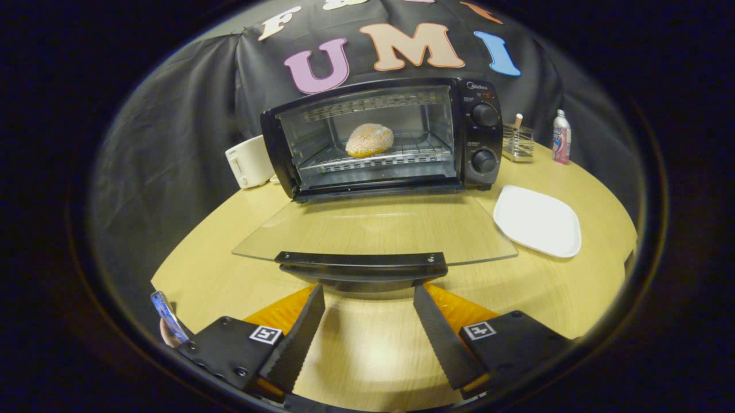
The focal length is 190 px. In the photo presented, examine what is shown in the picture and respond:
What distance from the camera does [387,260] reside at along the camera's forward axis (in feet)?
0.41

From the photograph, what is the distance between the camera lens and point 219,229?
0.30 m

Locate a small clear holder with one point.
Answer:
(518,143)

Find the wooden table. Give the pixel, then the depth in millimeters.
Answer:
(367, 343), 116 millimeters

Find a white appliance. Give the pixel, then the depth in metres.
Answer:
[248,162], 0.414 metres

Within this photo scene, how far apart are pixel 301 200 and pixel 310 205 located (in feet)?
0.09

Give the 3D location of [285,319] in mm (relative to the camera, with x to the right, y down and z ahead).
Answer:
(-50, 70, 83)

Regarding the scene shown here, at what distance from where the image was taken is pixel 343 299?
15.7 centimetres

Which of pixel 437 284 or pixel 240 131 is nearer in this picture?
pixel 437 284

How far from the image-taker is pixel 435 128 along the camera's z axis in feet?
1.00

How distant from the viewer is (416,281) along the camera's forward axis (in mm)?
128

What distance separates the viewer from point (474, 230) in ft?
0.66

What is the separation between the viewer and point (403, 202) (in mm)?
270

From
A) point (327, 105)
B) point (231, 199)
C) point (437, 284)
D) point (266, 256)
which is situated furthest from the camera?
point (231, 199)

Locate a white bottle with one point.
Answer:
[561,137]

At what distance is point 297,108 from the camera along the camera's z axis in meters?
0.20

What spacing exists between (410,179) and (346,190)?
0.314 ft

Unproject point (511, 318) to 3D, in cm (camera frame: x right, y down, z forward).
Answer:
(7.2, 6.2, 6.1)

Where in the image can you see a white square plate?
[537, 221]

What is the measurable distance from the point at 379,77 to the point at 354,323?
2.554 ft

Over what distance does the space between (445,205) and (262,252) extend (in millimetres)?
268

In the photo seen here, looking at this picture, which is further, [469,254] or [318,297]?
[469,254]

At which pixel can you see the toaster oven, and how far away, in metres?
(481,137), 0.196 metres
